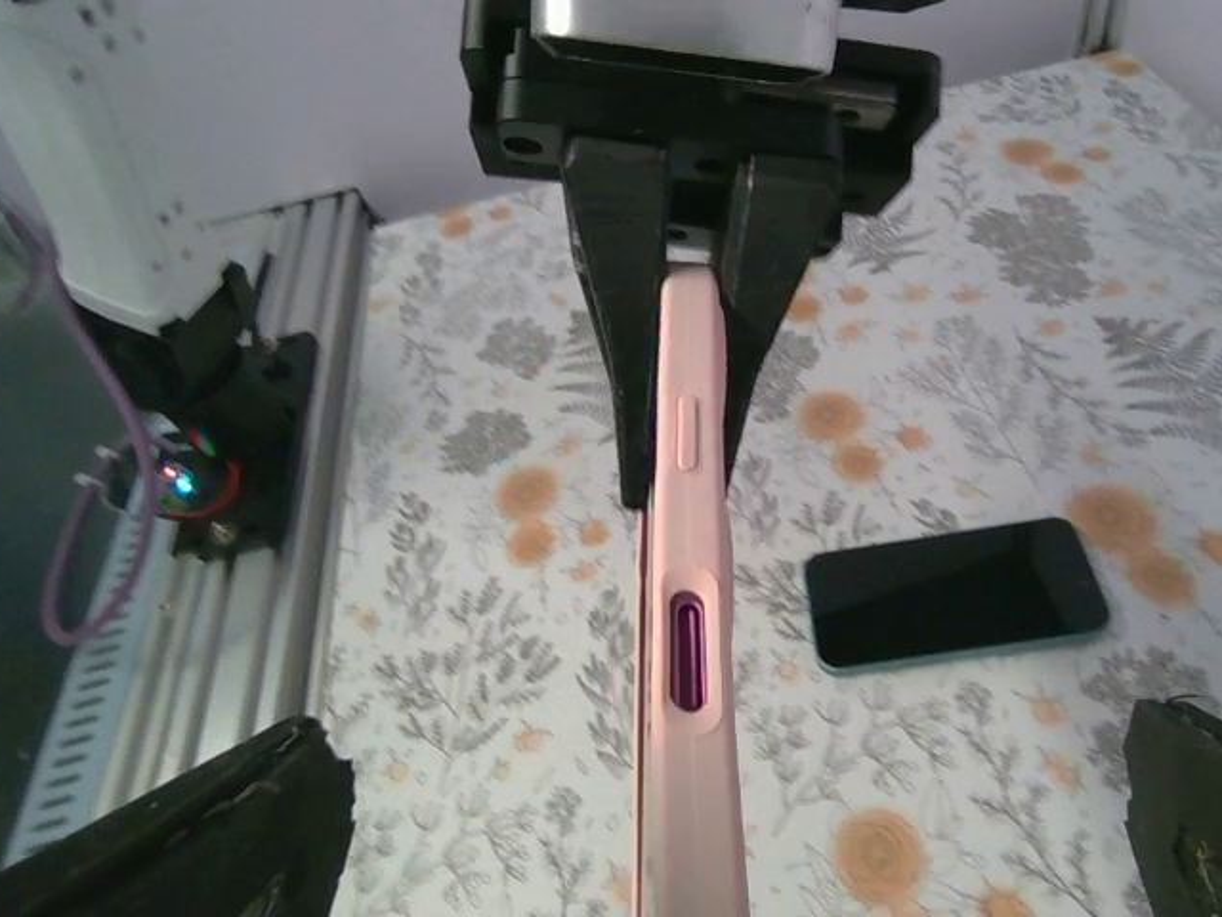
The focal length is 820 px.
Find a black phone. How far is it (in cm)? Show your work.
Position in the image: (974, 591)
Edge pixels: (812, 617), (1095, 574)
Apparent size = sqrt((1095 - 812)**2 + (617 - 574)**2) = 286 px
True size ~ 14.5 cm
Distance = focal length * true size / apparent size = 820 * 14.5 / 286 = 41.6 cm
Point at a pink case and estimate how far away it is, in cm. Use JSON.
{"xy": [688, 797], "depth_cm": 10.9}
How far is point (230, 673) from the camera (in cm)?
45.7
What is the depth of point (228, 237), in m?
0.748
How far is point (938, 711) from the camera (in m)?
0.394
